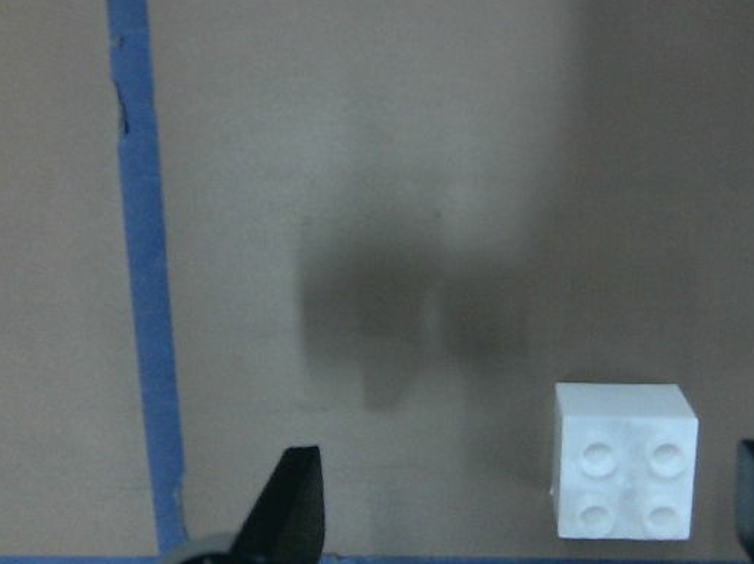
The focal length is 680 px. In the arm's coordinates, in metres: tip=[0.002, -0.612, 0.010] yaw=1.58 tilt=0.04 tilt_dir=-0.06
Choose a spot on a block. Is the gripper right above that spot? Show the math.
Block: pixel (625, 481)
Where the gripper would land: (519, 419)
Gap right in the image ≈ 0.023 m
Gap up in the image ≈ -0.005 m
Image right, in the arm's axes = (cos(yaw), sin(yaw)) = (cos(1.58), sin(1.58)) = (-0.009, 1.000)
Image up, in the arm's axes = (-sin(yaw), cos(yaw)) = (-1.000, -0.009)
Move = gap right × image right + gap up × image up = 0.023 × (-0.009, 1.000) + (-0.005) × (-1.000, -0.009) = (0.005, 0.023) m
Target = tip + move = (0.002, -0.612) + (0.005, 0.023) = (0.007, -0.589) m
Length of the move = √(0.005² + 0.023²) = 0.024 m
Lined up (within 0.02 m)? 0.024 ≥ 0.02, so no
